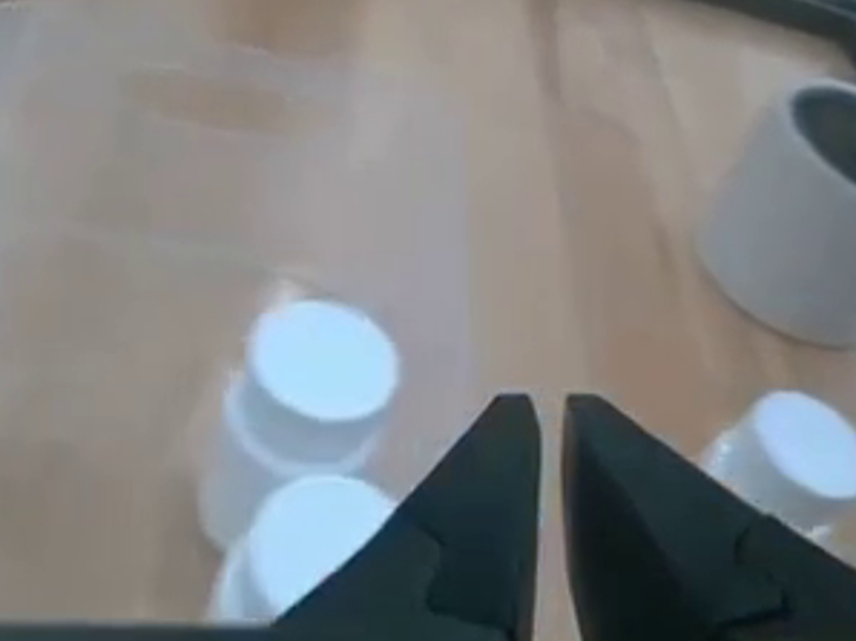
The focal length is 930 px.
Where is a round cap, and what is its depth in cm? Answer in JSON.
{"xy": [326, 513], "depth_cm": 19.0}
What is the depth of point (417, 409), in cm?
30.7
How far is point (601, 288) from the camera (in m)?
0.379
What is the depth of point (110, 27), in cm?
39.3
